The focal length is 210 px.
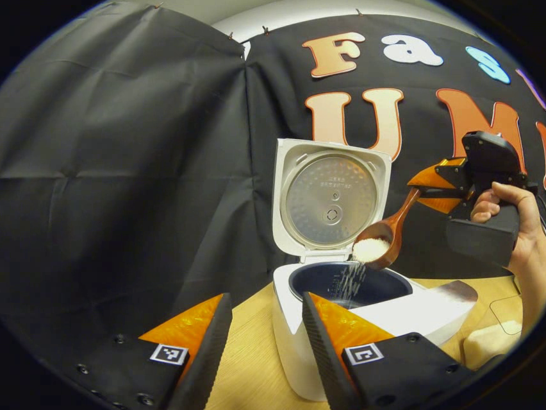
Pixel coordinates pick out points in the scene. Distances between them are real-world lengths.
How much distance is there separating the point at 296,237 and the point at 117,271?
49.4 cm

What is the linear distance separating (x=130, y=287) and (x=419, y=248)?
89.2 centimetres

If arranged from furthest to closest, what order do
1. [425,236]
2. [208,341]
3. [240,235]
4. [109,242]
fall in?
[240,235]
[425,236]
[109,242]
[208,341]

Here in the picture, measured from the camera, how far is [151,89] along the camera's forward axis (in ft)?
1.530

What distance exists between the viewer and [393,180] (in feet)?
1.736

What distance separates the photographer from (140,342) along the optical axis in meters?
0.057

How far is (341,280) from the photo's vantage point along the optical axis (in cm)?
38.5

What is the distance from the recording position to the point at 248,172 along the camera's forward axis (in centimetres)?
80.2

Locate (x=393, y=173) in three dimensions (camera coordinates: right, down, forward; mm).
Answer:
(357, -106, 525)

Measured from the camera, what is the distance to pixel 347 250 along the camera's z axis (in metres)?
0.410

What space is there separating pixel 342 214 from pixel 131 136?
0.579m

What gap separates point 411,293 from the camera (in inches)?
8.66

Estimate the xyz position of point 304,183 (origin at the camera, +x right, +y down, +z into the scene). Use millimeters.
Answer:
(58, -44, 368)

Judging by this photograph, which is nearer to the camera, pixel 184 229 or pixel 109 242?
pixel 109 242

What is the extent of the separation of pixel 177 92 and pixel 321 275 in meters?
0.752

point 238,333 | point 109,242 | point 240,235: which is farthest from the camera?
point 240,235

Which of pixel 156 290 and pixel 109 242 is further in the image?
pixel 156 290

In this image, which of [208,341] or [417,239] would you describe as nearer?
[208,341]

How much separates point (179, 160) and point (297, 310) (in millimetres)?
578

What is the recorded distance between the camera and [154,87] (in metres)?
0.473

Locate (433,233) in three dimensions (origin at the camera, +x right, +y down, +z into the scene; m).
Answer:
(0.494, 0.094, 0.483)

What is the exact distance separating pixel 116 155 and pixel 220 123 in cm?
43.1

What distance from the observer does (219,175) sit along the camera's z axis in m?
0.711
